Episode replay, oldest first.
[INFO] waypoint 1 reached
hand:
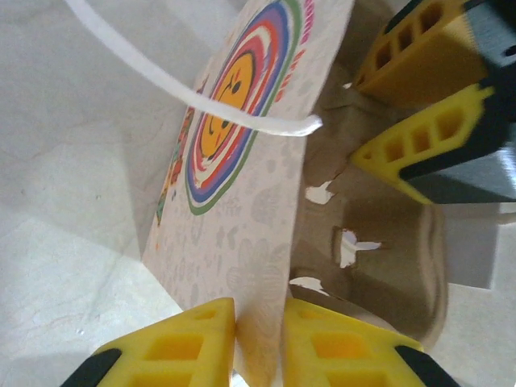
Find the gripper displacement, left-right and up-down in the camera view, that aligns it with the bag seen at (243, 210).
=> 0.5 cm to the left, 1.6 cm up
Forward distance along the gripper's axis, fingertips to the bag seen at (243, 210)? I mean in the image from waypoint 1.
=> 3.5 cm
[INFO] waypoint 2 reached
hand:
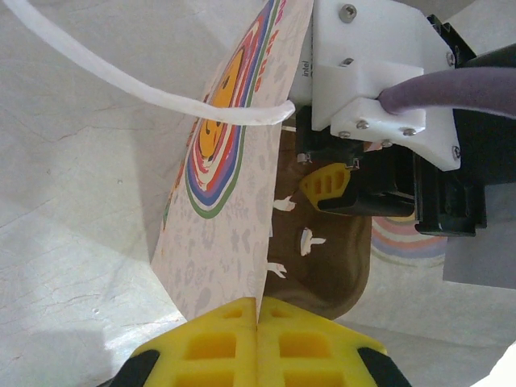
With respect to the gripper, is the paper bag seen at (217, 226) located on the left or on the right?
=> Left
